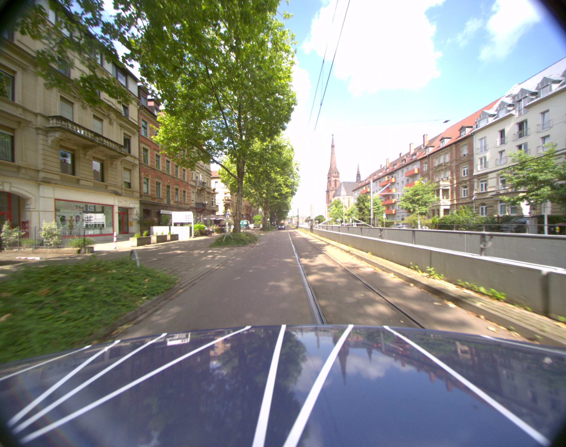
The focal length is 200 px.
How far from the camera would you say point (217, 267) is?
784 centimetres

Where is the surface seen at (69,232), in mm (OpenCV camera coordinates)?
(-16476, 528, 15265)

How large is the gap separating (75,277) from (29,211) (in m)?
15.3

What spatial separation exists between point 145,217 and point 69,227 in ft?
21.8

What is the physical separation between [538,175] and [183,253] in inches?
1039

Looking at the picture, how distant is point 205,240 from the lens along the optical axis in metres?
19.2

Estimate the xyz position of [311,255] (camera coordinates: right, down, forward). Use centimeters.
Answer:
(136, 149, 996)

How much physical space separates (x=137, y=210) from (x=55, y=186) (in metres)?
8.22

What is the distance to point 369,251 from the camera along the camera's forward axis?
27.4 feet

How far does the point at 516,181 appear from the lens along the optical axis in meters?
16.3

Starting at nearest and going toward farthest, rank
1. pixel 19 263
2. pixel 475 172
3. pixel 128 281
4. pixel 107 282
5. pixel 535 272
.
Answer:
1. pixel 107 282
2. pixel 128 281
3. pixel 19 263
4. pixel 535 272
5. pixel 475 172

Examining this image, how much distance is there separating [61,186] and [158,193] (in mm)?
12245

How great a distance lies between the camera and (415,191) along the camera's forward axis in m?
31.6

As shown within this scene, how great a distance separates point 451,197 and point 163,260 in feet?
149

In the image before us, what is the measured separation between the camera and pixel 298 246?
13.6 meters

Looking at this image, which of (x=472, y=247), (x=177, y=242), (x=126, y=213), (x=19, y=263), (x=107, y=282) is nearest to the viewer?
(x=107, y=282)

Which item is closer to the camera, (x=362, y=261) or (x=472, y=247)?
(x=362, y=261)

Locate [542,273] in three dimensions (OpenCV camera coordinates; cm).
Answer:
(1152, 213, 886)

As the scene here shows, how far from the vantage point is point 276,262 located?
842 cm

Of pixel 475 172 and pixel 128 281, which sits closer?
pixel 128 281

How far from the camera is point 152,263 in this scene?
831cm

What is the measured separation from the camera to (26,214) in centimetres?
1265

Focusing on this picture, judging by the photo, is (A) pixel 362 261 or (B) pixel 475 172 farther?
(B) pixel 475 172
